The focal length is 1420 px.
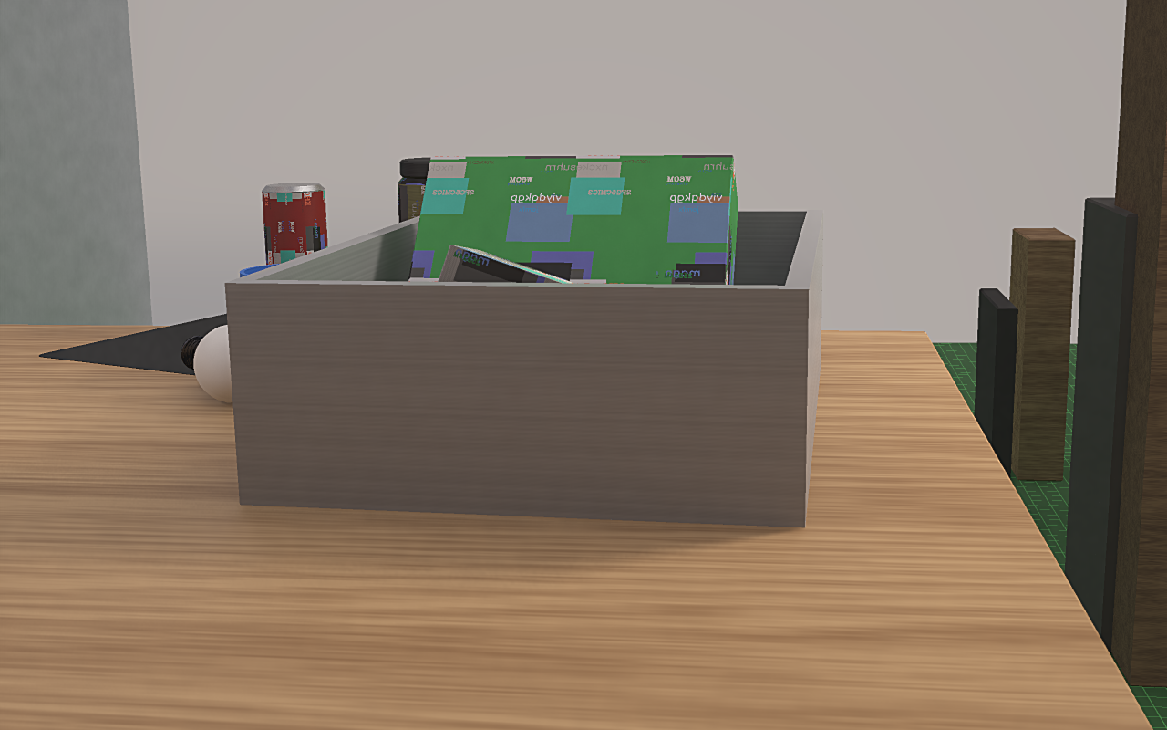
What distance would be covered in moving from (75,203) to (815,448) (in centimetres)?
496.6

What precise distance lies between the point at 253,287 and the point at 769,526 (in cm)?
29.1

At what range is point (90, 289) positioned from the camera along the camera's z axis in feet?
17.923

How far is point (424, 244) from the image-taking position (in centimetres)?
93.7

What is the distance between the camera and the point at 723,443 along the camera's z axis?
70.9 centimetres

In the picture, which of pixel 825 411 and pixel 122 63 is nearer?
pixel 825 411

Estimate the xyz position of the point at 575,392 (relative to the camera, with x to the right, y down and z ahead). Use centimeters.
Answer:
(-0.4, 1.4, 71.8)

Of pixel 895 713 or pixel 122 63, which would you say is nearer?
pixel 895 713

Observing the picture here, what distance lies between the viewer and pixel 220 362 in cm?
97.5

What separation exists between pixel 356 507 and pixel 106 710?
0.245 meters

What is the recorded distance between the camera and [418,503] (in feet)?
2.445

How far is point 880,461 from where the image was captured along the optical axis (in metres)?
0.830

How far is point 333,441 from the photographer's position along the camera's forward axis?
74.7cm

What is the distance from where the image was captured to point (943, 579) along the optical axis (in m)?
0.636

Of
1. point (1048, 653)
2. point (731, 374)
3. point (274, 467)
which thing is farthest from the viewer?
point (274, 467)

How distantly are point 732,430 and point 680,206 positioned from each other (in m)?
0.252

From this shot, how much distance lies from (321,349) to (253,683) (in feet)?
0.778

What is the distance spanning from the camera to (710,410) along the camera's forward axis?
0.707 meters

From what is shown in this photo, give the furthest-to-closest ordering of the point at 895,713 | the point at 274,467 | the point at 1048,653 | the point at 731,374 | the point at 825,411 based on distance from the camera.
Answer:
the point at 825,411 > the point at 274,467 > the point at 731,374 > the point at 1048,653 > the point at 895,713

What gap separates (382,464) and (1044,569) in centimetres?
33.2

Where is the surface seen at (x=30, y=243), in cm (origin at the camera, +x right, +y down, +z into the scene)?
(-195.4, -43.0, 503.4)

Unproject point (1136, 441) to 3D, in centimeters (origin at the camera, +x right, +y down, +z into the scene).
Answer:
(93.8, 12.9, 241.5)

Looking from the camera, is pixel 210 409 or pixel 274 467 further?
pixel 210 409
